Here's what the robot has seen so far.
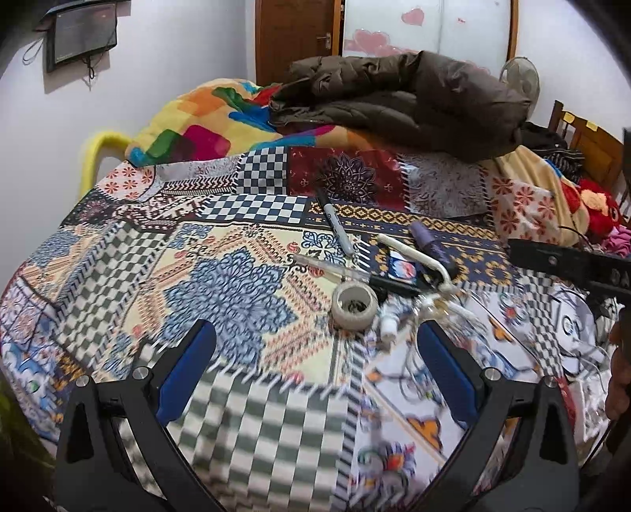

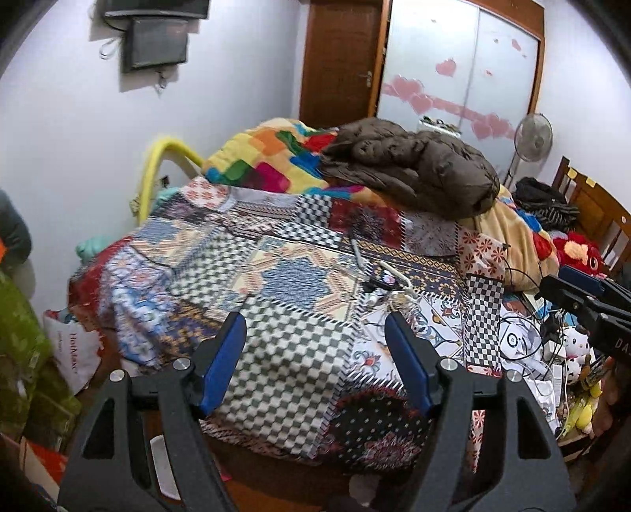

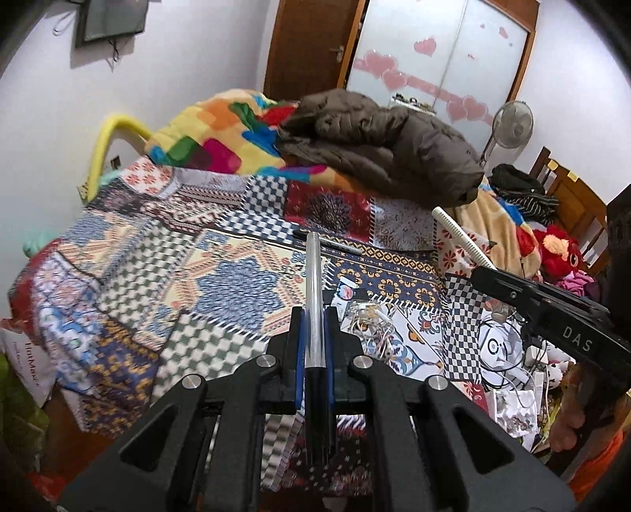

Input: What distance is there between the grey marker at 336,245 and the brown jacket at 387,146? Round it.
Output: 0.26 meters
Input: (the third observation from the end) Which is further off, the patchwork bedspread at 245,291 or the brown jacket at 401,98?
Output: The brown jacket
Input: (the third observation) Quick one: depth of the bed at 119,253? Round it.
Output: 0.32 meters
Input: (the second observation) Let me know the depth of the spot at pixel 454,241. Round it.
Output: 0.57 meters
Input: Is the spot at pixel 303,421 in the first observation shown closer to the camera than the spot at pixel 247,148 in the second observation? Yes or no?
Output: Yes
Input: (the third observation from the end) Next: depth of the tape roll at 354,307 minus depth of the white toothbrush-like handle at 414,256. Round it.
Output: -0.03 meters
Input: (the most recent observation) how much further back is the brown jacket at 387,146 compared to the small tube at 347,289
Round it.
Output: 0.11 meters
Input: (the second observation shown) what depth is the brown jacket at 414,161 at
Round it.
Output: 0.56 meters
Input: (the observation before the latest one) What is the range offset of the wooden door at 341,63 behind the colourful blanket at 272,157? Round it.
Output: 1.34 meters
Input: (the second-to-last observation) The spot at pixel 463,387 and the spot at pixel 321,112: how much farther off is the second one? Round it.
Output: 2.53 meters
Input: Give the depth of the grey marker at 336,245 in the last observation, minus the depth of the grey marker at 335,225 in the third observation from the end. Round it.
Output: 0.17 meters
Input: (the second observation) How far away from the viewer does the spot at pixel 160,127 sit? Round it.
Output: 1.02 meters
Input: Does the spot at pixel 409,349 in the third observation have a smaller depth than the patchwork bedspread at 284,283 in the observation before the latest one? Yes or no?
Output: Yes
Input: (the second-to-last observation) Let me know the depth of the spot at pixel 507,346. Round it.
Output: 0.43 meters
